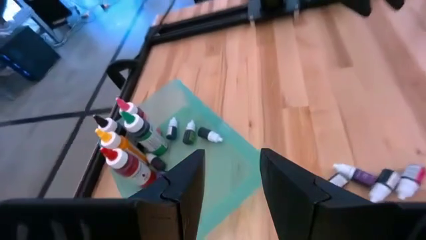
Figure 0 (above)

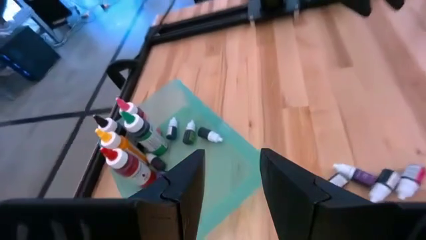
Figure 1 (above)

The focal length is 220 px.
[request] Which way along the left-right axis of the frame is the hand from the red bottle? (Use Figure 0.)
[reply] right
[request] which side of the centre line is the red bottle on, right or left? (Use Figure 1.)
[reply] left
